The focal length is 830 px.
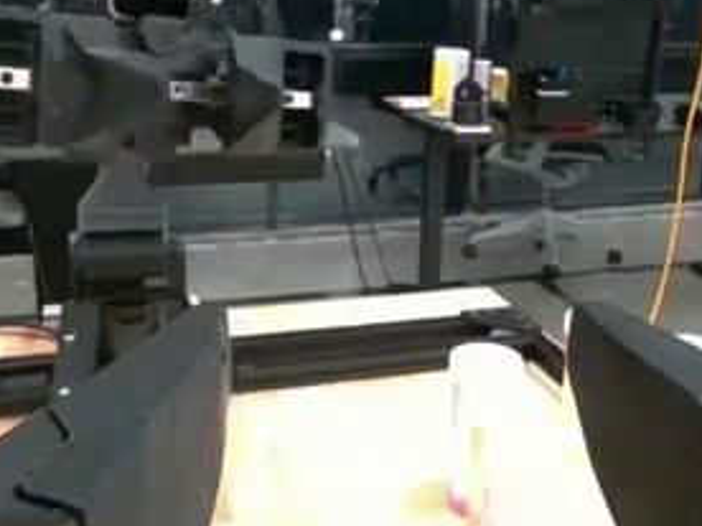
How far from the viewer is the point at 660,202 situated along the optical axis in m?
4.222

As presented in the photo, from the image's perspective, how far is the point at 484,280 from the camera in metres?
3.366

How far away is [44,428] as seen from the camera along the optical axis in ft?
0.234

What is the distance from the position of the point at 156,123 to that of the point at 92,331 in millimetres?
382

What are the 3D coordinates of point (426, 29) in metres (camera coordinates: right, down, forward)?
(0.352, -1.104, 3.808)

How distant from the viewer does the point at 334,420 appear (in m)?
0.671

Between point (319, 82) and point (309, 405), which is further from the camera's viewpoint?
point (309, 405)

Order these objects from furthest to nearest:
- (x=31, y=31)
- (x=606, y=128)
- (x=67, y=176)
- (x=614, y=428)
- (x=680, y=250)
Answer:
(x=680, y=250)
(x=606, y=128)
(x=67, y=176)
(x=31, y=31)
(x=614, y=428)

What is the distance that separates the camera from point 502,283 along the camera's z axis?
334.4 centimetres

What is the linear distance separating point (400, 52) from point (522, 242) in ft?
3.426

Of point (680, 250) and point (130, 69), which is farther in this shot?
point (680, 250)

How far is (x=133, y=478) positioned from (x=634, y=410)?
0.170ft

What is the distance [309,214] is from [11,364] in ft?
10.914

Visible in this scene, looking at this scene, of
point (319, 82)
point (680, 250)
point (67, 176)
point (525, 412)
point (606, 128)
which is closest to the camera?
point (525, 412)

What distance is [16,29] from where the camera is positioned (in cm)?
35.0

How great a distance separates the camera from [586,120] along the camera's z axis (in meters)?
2.508

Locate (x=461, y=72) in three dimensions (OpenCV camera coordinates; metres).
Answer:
(0.371, -0.645, 2.739)

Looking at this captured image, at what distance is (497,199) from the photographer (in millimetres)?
3782

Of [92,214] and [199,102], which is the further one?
[92,214]

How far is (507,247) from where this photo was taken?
366.7cm

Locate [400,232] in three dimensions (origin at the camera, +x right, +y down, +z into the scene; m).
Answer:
(0.239, -0.156, 4.029)

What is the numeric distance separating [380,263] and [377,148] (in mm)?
675

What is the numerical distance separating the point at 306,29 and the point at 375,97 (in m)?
0.458
